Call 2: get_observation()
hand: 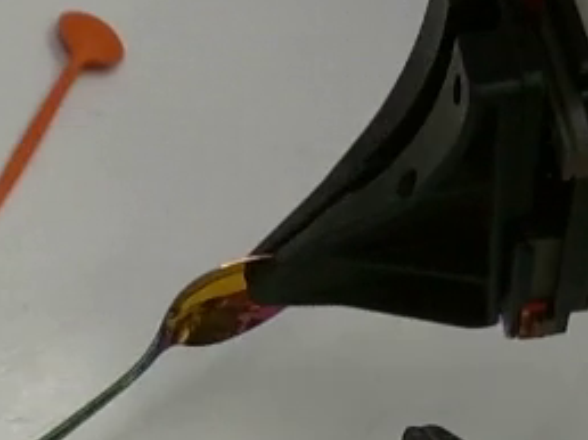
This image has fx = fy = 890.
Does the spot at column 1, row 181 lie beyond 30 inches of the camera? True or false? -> False
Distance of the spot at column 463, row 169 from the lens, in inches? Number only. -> 9.3
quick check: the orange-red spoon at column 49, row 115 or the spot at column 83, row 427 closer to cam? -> spot at column 83, row 427
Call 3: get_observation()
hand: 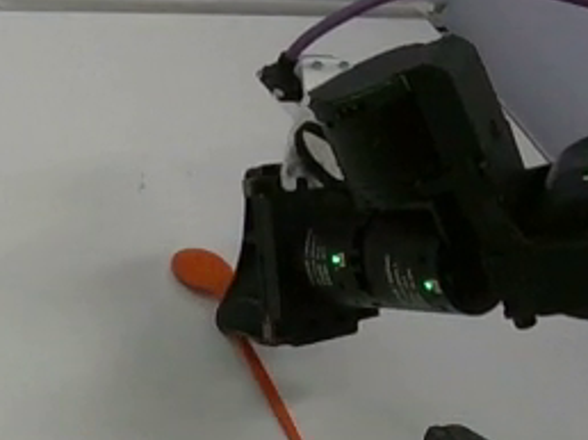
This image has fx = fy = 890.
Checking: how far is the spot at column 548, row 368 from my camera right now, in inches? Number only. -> 27.0
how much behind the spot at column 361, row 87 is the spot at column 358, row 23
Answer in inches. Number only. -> 21.3
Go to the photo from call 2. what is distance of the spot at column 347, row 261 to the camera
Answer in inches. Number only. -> 10.8
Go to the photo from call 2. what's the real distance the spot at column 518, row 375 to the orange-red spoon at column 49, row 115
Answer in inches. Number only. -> 13.2
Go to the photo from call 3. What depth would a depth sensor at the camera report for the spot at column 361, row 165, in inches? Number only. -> 15.7
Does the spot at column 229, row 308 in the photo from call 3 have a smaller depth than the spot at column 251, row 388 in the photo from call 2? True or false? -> False
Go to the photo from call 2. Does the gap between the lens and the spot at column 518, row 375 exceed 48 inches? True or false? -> False
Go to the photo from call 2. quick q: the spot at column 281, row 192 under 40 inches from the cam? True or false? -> True
